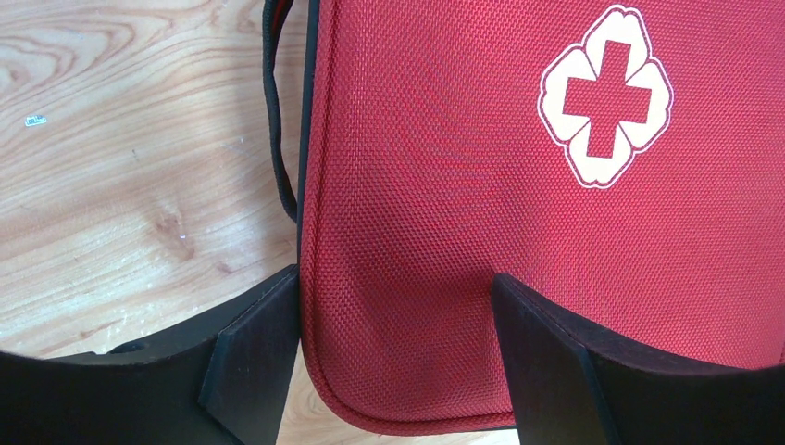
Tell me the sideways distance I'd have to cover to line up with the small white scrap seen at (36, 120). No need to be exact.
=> left 17 cm
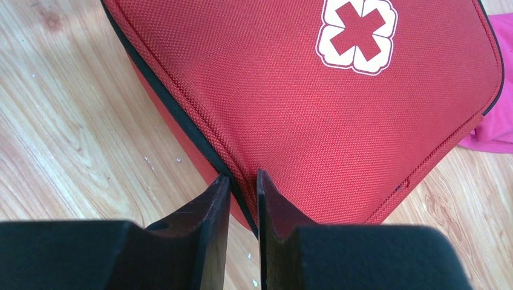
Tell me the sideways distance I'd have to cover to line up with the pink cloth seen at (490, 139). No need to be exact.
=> right 30 cm
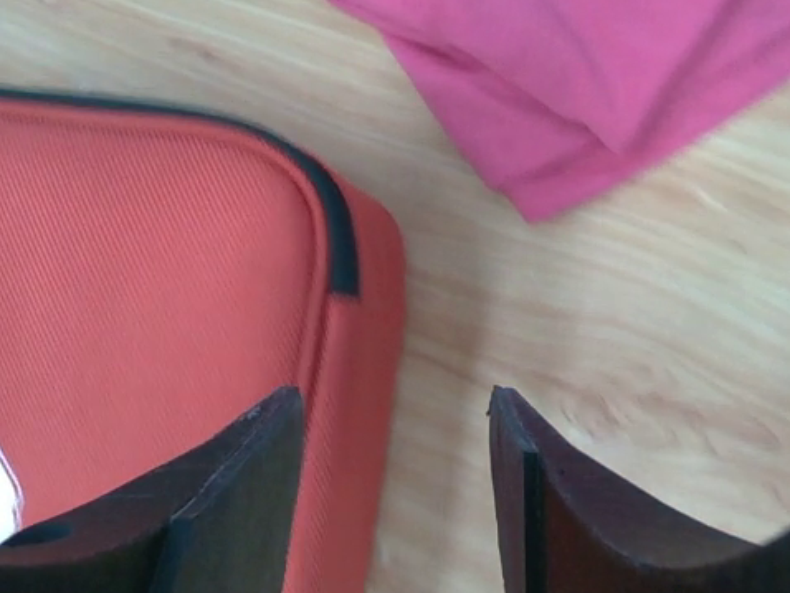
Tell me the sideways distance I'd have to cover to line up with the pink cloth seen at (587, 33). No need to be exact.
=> right 7 cm
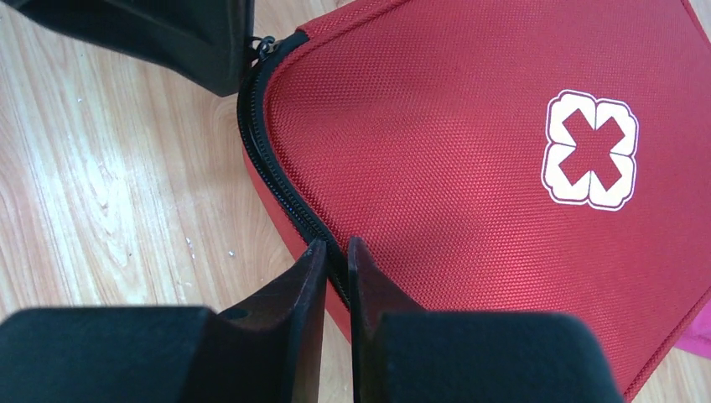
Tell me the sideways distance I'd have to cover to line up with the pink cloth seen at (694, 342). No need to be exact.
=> right 30 cm
